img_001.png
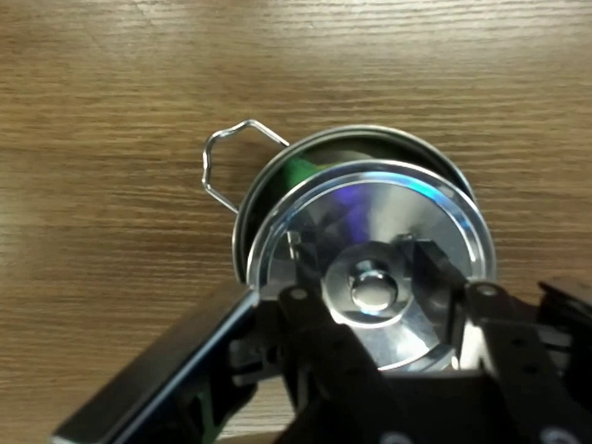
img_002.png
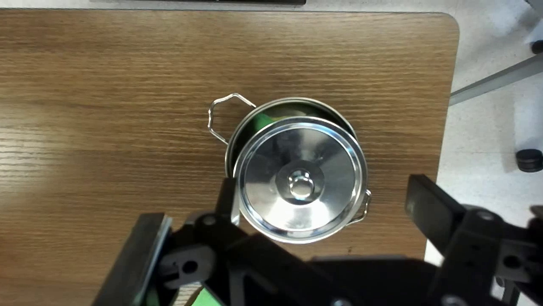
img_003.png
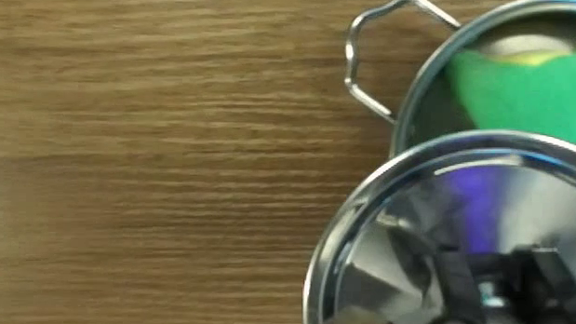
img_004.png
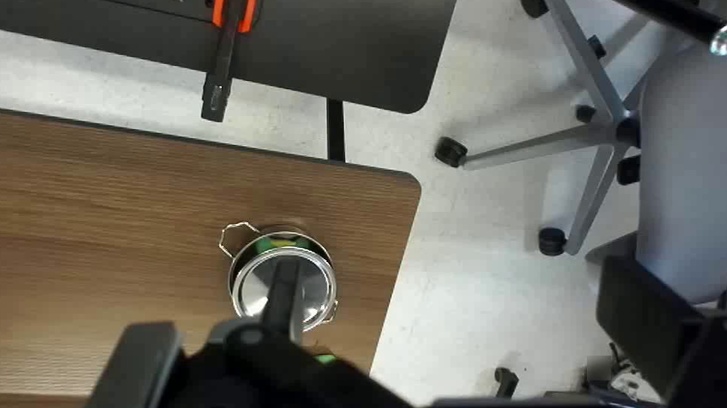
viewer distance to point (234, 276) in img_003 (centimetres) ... 25.9
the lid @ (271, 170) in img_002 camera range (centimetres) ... 22.7
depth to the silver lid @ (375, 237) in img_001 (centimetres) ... 17.4
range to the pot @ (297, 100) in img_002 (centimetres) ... 22.0
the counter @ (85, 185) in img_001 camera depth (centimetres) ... 21.2
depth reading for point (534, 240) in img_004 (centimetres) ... 136.4
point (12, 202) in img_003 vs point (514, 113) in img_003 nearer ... point (514, 113) in img_003
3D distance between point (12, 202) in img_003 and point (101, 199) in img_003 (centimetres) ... 3.3
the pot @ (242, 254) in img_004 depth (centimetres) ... 51.0
